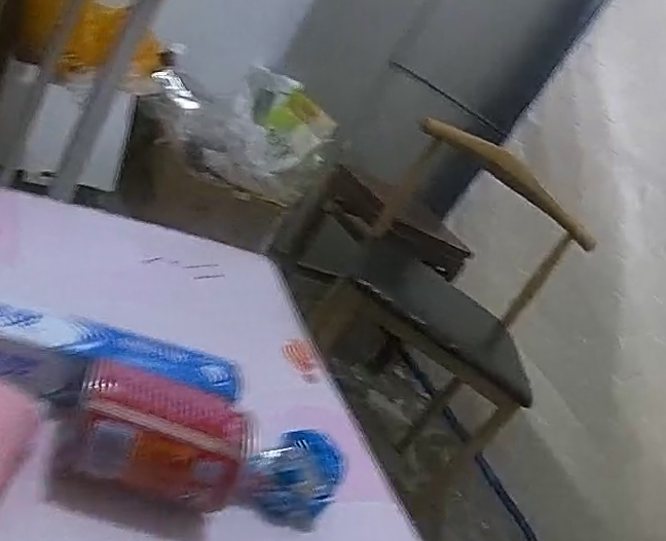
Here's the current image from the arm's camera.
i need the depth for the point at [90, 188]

Looks like 1668 mm.

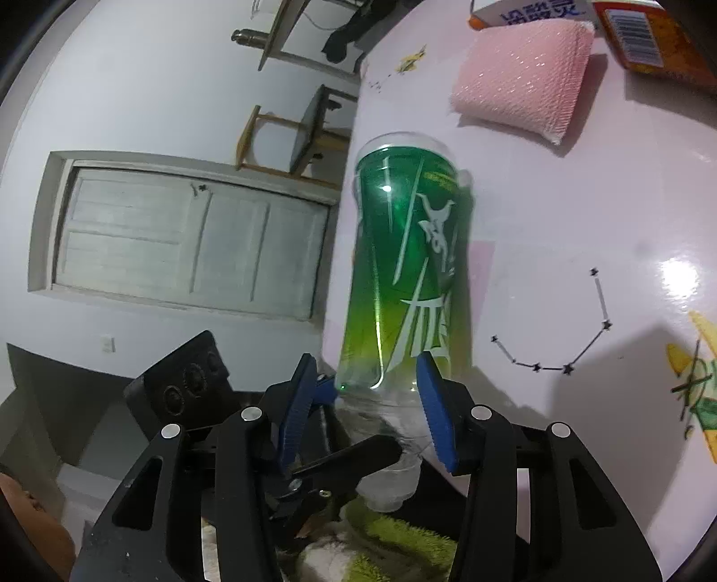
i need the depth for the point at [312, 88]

Looks like 1275 mm.

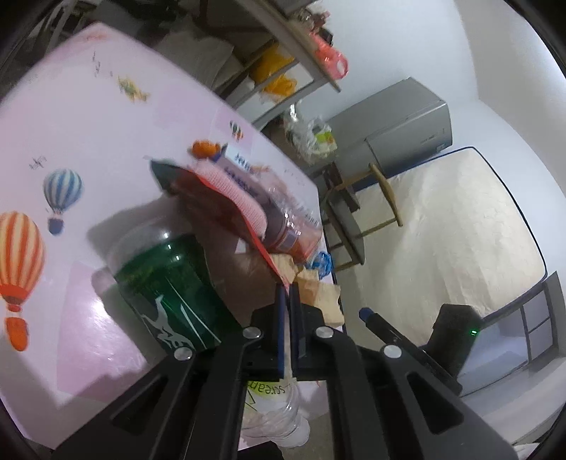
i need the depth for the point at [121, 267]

Looks like 99 mm.

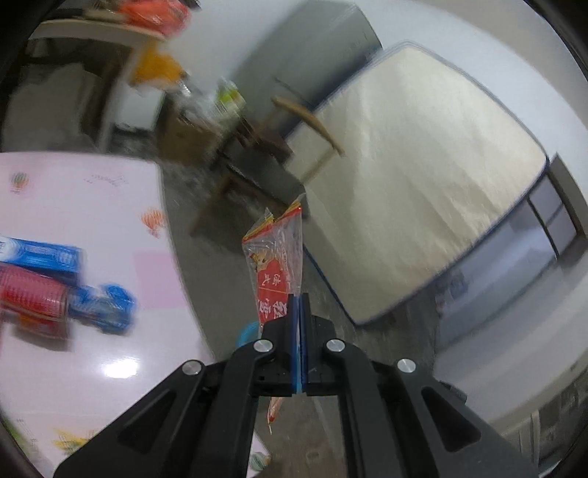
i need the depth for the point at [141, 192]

Looks like 340 mm.

